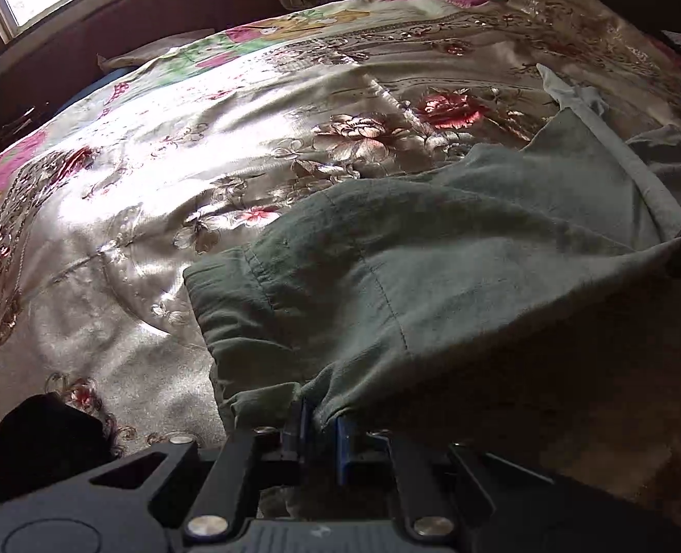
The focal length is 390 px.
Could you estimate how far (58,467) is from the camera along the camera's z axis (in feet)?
0.542

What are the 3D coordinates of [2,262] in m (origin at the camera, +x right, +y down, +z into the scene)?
(-0.490, -0.039, 0.403)

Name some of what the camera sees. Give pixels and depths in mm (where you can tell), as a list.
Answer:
- black garment [38, 444]: 169 mm
- dark red bench [84, 58]: 1412 mm
- gold floral bedspread [135, 195]: 383 mm
- pale cloth [569, 88]
- grey-green pants [419, 274]: 172 mm

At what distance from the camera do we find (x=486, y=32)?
0.649 m

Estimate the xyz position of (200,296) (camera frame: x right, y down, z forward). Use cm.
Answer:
(-7.3, 0.9, 19.3)

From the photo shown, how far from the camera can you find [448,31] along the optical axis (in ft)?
2.194

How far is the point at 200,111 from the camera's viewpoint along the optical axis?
527 mm

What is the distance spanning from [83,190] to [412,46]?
1.968 ft

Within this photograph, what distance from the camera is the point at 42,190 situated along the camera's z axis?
0.492 m

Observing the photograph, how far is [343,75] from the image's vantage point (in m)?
0.530

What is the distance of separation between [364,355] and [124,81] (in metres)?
1.080

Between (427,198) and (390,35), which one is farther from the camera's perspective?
(390,35)

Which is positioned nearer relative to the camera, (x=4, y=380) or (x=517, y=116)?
(x=4, y=380)

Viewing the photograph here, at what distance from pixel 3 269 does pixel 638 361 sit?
692 millimetres

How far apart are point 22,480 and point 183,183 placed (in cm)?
32.5

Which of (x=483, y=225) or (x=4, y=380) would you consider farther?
(x=4, y=380)

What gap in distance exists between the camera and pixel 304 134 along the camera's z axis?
0.428m

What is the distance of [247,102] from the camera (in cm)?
51.6
